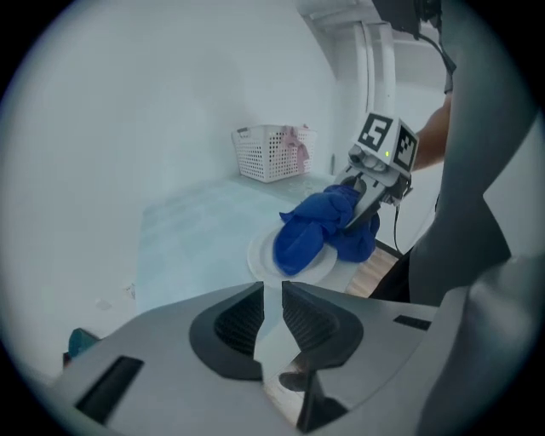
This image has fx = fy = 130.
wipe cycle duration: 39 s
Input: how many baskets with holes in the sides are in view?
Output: There is one basket.
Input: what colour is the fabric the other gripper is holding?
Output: The fabric is blue.
Input: What's the depth to the spot at pixel [357, 262], in centimetres?
Output: 19.5 cm
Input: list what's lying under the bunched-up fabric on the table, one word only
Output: Plate
Input: If I'm looking through this camera, how far away is the white plate at [258, 256], in centimetres?
Output: 21.1 cm
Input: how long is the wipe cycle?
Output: The wipe cycle is 39 s.
